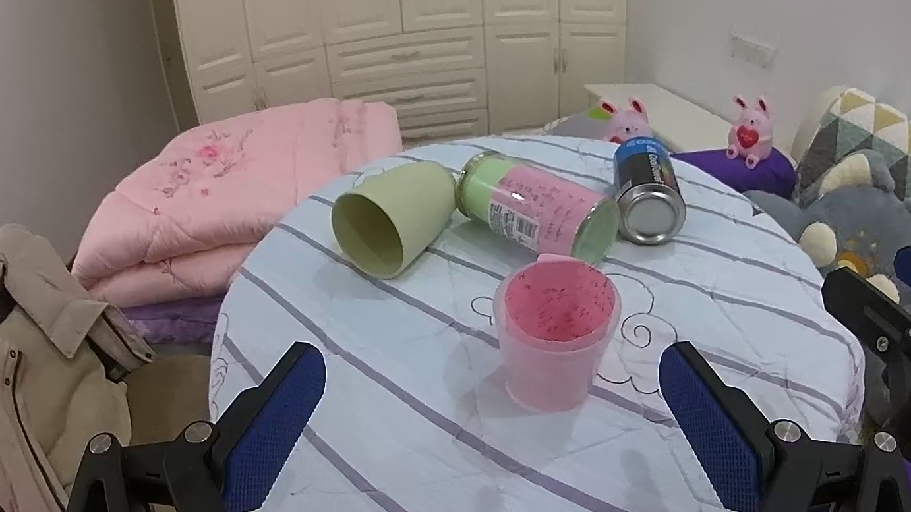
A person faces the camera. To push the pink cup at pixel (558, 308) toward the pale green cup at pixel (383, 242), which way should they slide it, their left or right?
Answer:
right
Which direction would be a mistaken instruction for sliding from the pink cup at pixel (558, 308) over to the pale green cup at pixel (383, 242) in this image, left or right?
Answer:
right
